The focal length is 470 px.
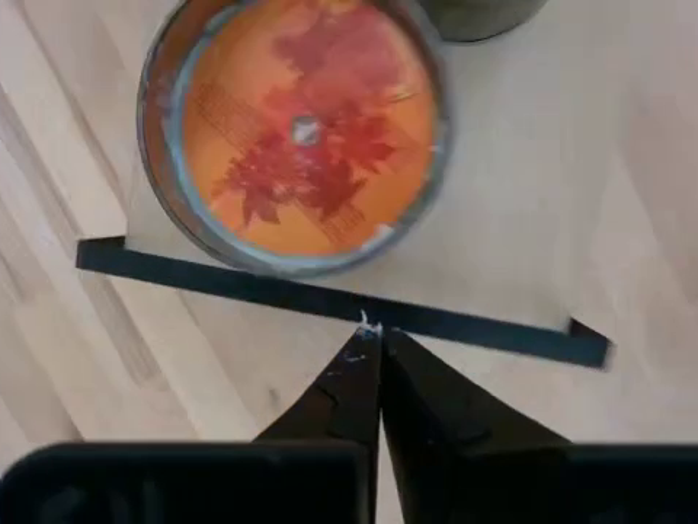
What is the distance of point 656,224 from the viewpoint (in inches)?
13.62

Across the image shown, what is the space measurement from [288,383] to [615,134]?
30.9 centimetres

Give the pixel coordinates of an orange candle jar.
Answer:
(295,131)

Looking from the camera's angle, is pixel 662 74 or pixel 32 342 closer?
pixel 662 74

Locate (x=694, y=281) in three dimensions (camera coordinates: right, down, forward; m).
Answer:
(0.253, 0.014, 0.349)

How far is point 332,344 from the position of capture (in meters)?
0.37

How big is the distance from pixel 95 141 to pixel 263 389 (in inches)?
9.52

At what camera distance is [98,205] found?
0.37 meters

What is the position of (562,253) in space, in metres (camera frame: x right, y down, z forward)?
(0.158, -0.006, 0.353)

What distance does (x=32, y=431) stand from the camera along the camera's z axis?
15.75 inches

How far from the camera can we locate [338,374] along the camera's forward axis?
7.8 cm

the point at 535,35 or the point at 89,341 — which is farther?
the point at 89,341

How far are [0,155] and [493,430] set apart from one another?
17.75 inches

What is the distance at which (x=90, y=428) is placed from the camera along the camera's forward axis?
39.6 centimetres

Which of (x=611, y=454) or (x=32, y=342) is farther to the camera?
(x=32, y=342)

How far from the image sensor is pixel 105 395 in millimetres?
392

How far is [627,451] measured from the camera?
0.115ft

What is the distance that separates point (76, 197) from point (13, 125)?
77 millimetres
